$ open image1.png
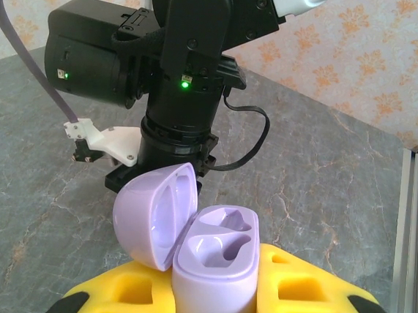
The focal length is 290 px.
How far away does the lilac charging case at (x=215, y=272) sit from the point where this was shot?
6.1 centimetres
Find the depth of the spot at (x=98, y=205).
34.2 centimetres
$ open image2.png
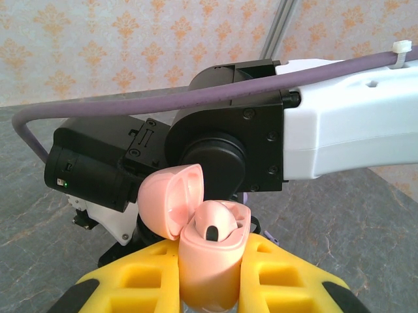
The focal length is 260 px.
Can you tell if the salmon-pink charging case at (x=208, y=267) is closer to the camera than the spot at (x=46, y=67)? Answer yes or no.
yes
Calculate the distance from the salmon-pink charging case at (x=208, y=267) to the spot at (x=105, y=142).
11.8 centimetres
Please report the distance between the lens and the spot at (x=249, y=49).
82.8 centimetres
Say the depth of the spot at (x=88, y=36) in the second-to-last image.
19.4 centimetres
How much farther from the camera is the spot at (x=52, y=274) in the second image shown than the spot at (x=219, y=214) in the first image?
21.1 centimetres
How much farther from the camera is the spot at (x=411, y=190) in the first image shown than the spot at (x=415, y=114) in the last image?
35.8 centimetres
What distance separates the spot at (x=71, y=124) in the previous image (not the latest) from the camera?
26.5 centimetres
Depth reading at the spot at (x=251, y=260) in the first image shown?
6.5 centimetres
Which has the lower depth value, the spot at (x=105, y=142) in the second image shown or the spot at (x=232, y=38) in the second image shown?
the spot at (x=105, y=142) in the second image shown
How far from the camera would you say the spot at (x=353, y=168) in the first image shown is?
47.8 centimetres
